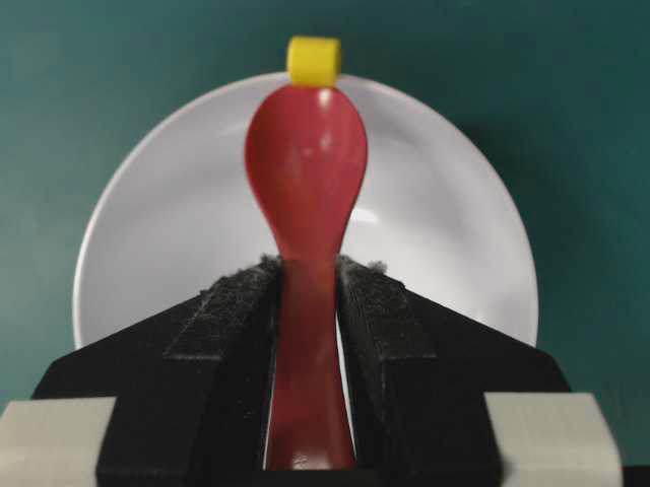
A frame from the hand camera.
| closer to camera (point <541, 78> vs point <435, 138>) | point <435, 138> |
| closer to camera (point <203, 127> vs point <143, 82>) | point <203, 127> |
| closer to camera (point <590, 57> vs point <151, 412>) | point <151, 412> |
